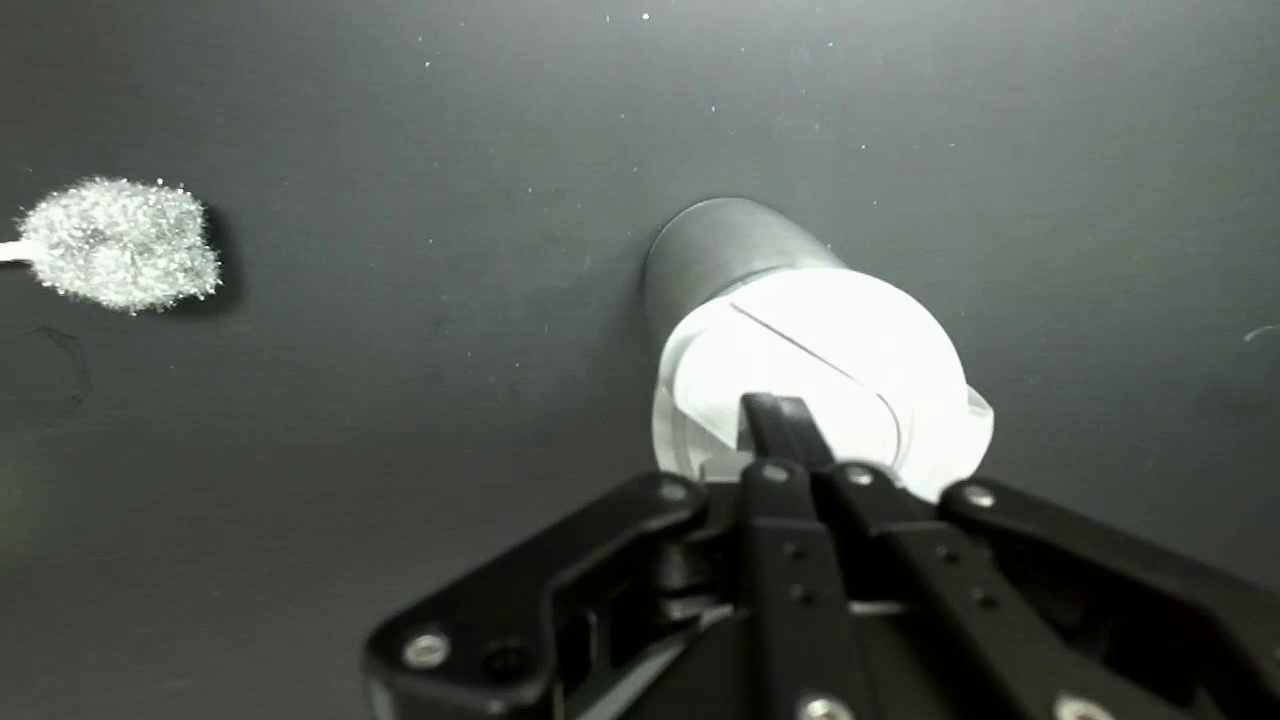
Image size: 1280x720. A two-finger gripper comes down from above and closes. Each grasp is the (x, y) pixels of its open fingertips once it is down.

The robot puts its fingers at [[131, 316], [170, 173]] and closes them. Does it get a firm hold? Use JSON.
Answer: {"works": true}

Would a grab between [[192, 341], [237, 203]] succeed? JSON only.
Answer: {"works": false, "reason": "slips"}

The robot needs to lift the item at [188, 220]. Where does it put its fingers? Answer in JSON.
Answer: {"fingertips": [[102, 160], [143, 317]]}

